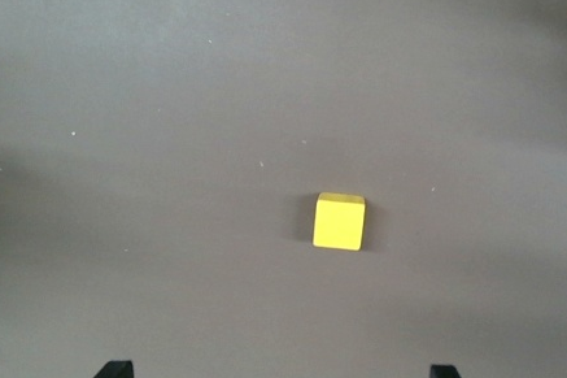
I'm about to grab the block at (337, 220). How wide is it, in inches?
about 2.1 in

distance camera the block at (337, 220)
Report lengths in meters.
about 0.525 m

